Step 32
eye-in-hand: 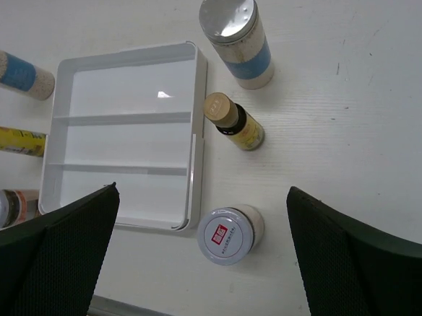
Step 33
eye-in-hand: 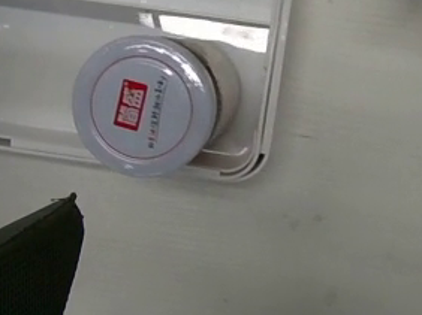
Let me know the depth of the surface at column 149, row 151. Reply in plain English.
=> From the lens, the surface at column 149, row 151 is about 0.259m away.
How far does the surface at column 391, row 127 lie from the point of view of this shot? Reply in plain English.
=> By my estimate, the surface at column 391, row 127 is 0.342m from the camera.
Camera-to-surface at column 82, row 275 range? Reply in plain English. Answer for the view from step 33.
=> The surface at column 82, row 275 lies at roughly 0.392m from the camera.
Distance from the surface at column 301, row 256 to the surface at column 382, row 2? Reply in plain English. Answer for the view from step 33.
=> The surface at column 382, row 2 and the surface at column 301, row 256 are 0.162m apart.
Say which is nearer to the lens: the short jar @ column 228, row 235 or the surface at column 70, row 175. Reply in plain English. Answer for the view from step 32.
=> Weighing the short jar @ column 228, row 235 against the surface at column 70, row 175 for camera distance, the nearer is the short jar @ column 228, row 235.
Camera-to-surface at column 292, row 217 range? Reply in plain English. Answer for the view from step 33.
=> The distance from the camera to the surface at column 292, row 217 is 0.363m.
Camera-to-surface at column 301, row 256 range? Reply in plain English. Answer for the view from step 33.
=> From where the picture was taken, the surface at column 301, row 256 is about 0.367m away.
